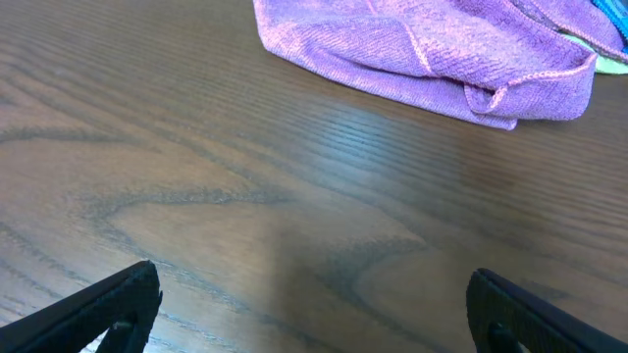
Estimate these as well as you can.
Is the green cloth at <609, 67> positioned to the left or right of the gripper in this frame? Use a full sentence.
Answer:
To center on the green cloth at <609, 67>, the arm must translate right.
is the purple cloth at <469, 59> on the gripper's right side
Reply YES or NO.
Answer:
YES
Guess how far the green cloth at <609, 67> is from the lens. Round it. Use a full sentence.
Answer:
The green cloth at <609, 67> lies at roughly 24 cm from the camera.
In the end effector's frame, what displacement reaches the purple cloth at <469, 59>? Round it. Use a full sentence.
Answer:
Measured from the fingertips in the gripper's own frame, the purple cloth at <469, 59> lies 9 cm to the right, 6 cm up and 13 cm forward.
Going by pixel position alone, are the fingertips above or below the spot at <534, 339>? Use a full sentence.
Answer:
The fingertips appear above the spot at <534, 339> in the picture.
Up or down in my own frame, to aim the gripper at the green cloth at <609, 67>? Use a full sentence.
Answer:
For pointing at the green cloth at <609, 67>, the required vertical shift in the gripper's own frame is up.
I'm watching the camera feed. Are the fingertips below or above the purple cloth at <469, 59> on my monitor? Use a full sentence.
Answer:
In the 2D image, the fingertips are below the purple cloth at <469, 59>.
